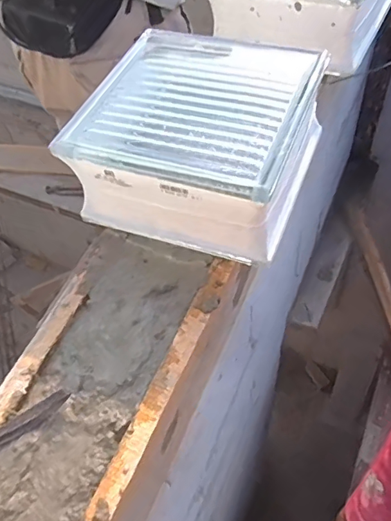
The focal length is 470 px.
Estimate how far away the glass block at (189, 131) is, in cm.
43.7
